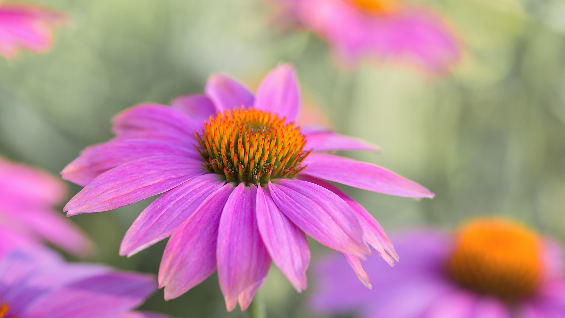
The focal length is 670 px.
the flower at x=234, y=186 ↔ the magenta petal at x=133, y=182 distance:
3 cm
the yellow-orange disk floret at x=251, y=146 long side:
3 cm
the flower at x=234, y=186 span:
10 cm
